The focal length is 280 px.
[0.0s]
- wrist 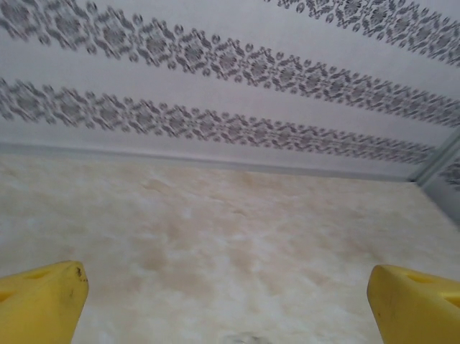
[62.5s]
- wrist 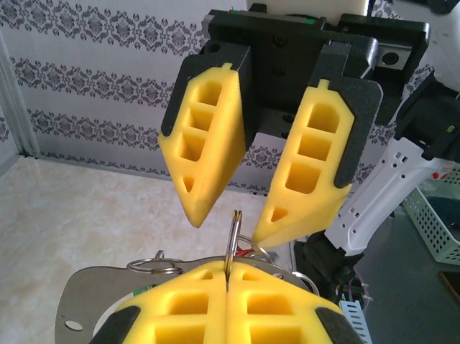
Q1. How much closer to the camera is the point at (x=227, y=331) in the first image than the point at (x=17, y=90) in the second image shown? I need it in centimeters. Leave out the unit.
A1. 35.1

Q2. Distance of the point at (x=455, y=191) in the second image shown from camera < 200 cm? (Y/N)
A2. Y

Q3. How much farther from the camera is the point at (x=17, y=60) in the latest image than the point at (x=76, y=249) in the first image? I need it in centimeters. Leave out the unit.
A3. 28.9

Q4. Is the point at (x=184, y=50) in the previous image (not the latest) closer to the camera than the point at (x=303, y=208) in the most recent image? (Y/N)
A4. N

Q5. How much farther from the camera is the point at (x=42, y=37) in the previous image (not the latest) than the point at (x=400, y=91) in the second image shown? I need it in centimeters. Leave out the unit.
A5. 26.6

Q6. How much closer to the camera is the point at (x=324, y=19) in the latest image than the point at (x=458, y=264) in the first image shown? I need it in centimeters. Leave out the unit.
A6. 47.4

